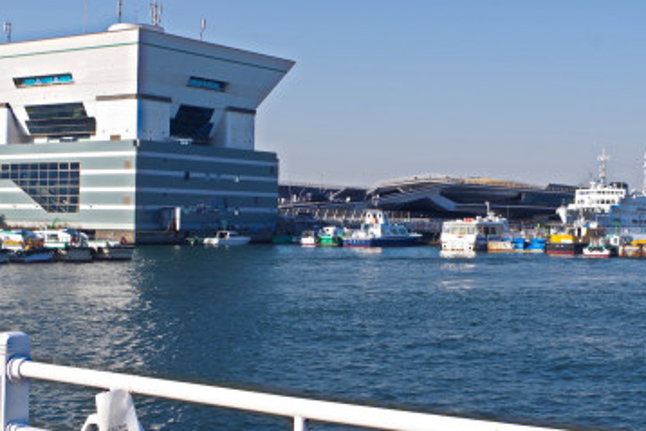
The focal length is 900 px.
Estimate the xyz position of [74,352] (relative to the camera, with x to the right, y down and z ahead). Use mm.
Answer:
(-8110, 4499, 30777)

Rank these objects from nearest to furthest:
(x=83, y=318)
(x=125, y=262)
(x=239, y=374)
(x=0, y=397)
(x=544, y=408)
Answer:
1. (x=0, y=397)
2. (x=544, y=408)
3. (x=239, y=374)
4. (x=83, y=318)
5. (x=125, y=262)

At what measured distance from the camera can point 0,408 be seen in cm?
548

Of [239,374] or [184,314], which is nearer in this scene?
[239,374]

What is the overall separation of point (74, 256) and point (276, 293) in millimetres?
32364

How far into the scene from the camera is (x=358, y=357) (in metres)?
29.7

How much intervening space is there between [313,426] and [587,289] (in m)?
42.1

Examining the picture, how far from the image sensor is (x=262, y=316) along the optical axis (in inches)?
1637

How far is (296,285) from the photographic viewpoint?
58.2 meters

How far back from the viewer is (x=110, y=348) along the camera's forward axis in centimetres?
3181

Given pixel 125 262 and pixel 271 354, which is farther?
pixel 125 262

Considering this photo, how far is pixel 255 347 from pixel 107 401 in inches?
1087

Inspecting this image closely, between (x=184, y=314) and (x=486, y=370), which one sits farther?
(x=184, y=314)

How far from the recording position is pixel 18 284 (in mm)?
57397

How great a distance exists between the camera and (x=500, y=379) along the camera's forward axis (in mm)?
25676

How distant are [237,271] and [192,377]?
44373 millimetres

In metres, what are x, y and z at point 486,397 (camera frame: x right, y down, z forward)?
(4.17, 4.65, 22.96)

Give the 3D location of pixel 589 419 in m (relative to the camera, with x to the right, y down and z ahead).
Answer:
(6.13, 4.70, 20.54)

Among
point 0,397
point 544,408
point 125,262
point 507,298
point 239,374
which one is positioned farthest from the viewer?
point 125,262

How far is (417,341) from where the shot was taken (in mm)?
33583

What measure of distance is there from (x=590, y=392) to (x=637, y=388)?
1550mm

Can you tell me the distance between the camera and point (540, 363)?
28573 mm

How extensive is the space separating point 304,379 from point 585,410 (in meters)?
8.08
